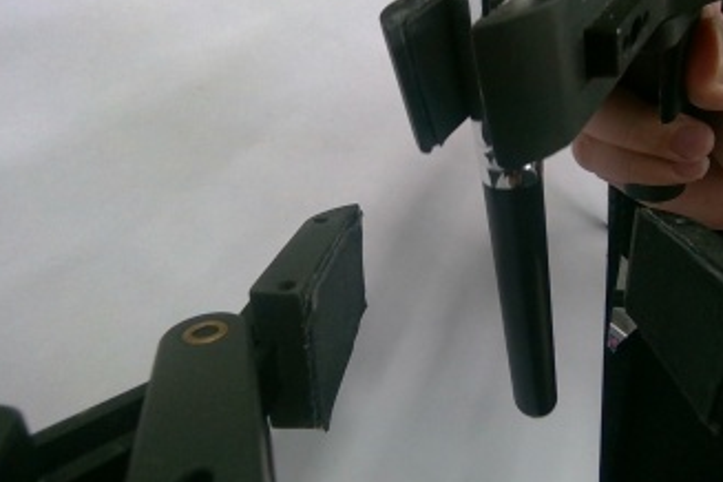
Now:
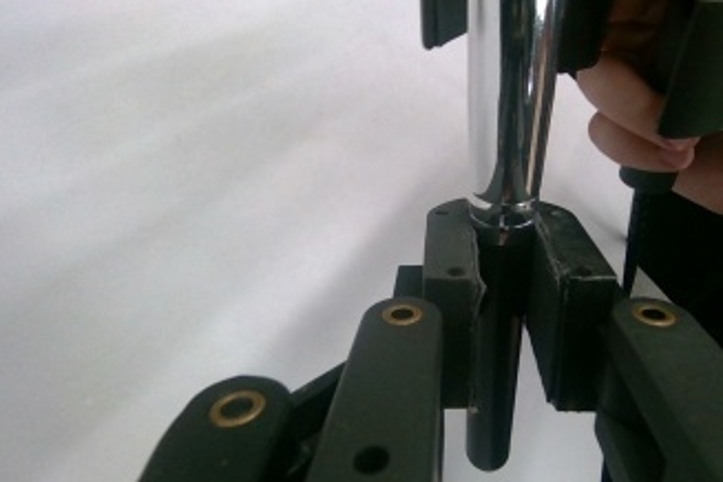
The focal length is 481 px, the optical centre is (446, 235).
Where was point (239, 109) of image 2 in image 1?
[176, 115]
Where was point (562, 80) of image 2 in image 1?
hidden
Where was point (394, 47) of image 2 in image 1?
[351, 46]
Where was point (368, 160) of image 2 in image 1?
[325, 162]
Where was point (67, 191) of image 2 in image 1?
out of view
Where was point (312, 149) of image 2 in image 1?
[262, 154]
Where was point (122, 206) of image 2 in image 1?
[34, 231]
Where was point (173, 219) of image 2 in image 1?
[99, 242]
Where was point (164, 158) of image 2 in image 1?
[87, 173]
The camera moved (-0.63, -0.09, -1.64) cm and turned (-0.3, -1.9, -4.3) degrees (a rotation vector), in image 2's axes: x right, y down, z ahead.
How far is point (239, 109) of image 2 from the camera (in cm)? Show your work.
Match in image 1: (176, 115)
Lens distortion: small
Without the rotation = (176, 115) rotated by (0.3, 1.9, 4.3) degrees = (206, 95)
Parallax in x = 206 - 239 = -33 px
Pixels from centre = 206 - 446 = -240 px
Depth = (focal length * move right - pixels from centre * move ahead) / parallax = (481 * (-0.63) - (-240) * (-1.64)) / (-33) = (-303.03 - 393.6) / (-33) = -696.63 / (-33) = 21.1 cm
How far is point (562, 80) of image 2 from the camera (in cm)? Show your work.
Match in image 1: hidden, so can't triangulate
Estimated depth ~ 44.4 cm
